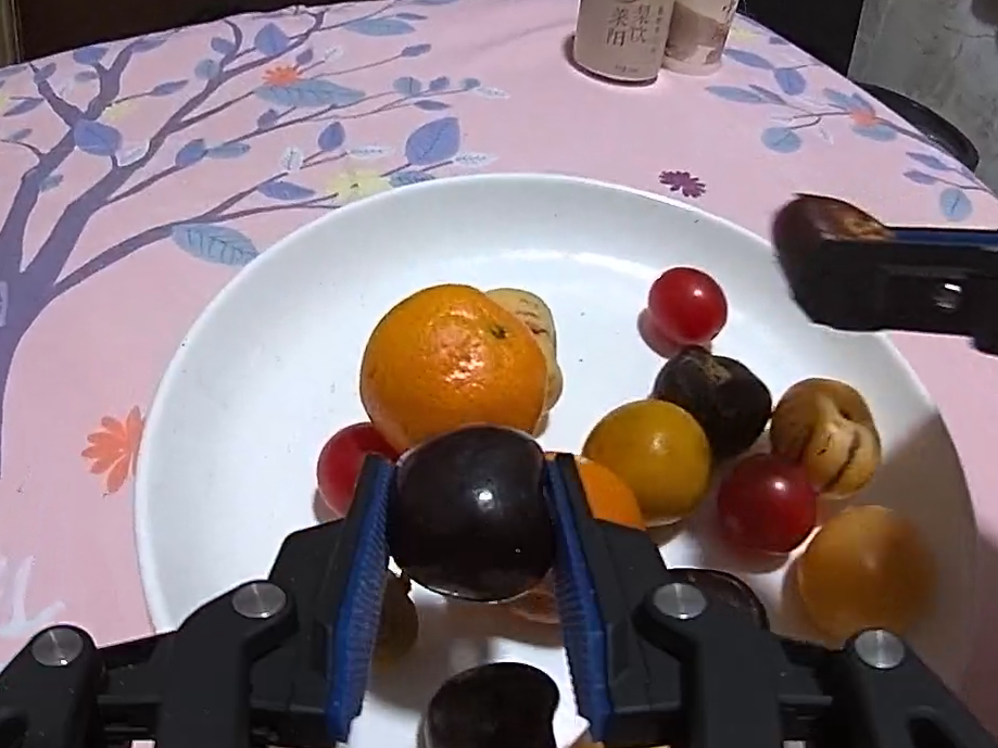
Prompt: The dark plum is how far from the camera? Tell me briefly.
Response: Somewhere near 10.2 cm.

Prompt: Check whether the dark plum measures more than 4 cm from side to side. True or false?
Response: False

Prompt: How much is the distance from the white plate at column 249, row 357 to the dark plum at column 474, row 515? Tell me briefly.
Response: The distance is about 12.5 cm.

